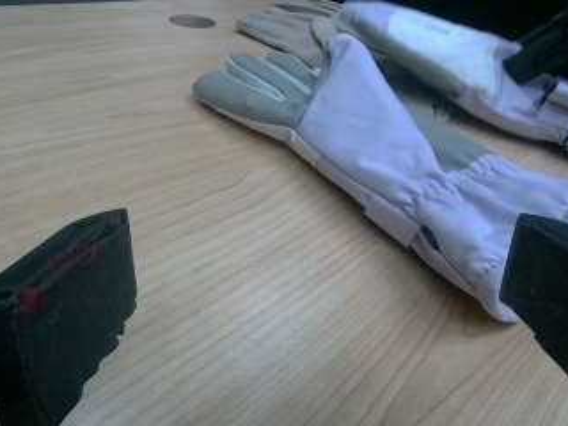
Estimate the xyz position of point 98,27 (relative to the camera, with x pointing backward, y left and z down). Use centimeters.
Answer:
(-36.1, 17.6, -17.7)

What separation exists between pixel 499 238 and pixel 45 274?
16.4cm

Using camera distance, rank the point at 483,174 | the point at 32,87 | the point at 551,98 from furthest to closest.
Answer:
the point at 551,98, the point at 32,87, the point at 483,174

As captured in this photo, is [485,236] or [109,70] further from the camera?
[109,70]

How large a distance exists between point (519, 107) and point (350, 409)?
270 mm

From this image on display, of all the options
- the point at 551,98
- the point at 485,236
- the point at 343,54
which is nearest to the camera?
the point at 485,236

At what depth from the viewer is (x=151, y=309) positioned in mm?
139

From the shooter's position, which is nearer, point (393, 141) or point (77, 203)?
point (77, 203)

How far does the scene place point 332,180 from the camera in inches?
8.23

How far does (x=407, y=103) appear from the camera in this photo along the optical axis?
0.31 meters

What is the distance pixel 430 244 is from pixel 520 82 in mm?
207

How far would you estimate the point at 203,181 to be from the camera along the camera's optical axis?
0.665 feet

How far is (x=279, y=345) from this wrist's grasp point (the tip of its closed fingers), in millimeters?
48

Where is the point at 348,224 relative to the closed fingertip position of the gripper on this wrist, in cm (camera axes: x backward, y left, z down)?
(-8.2, -2.3, -0.1)

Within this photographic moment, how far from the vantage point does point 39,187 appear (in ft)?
0.59

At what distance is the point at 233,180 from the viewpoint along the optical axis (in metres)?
0.21

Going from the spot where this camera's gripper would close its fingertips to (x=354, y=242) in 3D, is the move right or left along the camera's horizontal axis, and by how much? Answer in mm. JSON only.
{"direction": "right", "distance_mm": 24}

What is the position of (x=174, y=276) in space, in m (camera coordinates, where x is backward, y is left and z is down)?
(-0.153, 0.043, 0.025)

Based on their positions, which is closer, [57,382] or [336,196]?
[57,382]

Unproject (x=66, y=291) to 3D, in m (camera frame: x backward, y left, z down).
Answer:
(-0.065, 0.037, 0.013)

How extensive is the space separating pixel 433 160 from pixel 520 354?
0.301ft

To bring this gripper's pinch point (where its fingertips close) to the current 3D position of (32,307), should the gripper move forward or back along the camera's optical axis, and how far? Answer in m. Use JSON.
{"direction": "back", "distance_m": 0.055}

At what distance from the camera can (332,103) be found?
0.22m

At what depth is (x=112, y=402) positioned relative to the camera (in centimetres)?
11.3

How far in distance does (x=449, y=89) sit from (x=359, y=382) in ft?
0.80

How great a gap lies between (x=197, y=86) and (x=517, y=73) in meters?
0.24

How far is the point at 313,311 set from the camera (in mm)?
150
